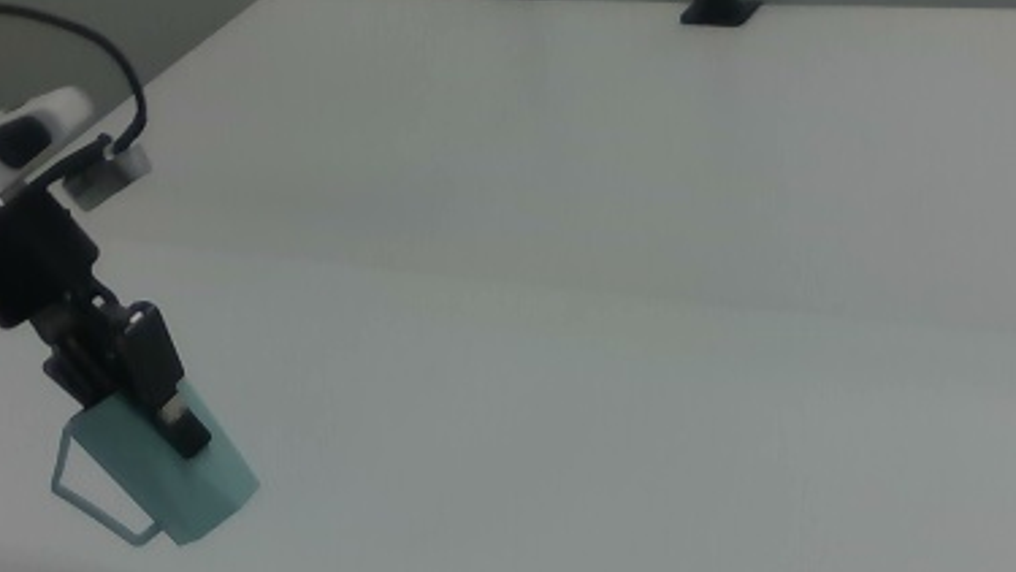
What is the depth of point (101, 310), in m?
0.940
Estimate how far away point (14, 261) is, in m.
0.926
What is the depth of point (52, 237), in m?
0.936
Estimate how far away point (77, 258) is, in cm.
94.3
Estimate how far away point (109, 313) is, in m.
0.936
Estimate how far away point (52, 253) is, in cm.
93.4
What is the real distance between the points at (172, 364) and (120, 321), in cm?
5.2
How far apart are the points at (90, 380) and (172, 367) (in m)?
0.056
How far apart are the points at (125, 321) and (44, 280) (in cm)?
5.3
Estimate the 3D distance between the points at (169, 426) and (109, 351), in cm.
6.0
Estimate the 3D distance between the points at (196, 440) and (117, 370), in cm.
6.6
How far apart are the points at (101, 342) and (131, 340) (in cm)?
3.3
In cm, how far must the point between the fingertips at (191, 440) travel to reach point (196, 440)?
1.1
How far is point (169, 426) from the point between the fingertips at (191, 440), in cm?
2.3
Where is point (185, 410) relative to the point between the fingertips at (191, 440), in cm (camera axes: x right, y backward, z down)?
0.0, 1.8, -1.9
